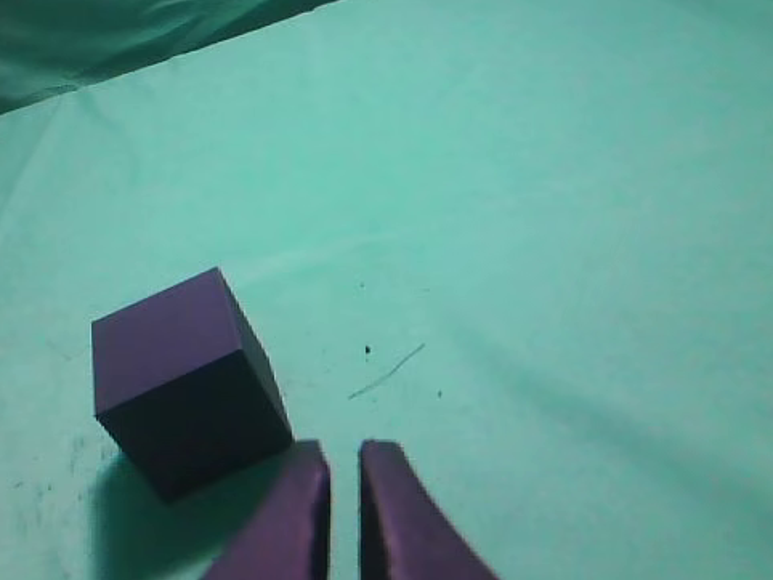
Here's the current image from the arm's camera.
**Follow the gripper's pointing line: does it get within 0.035 m of the cube block near (188, 378)? (Y/N)**
N.

**What distance along the pointing axis separates the jaws from the cube block near (188, 378) (m)? Leave out the unit.**
0.129

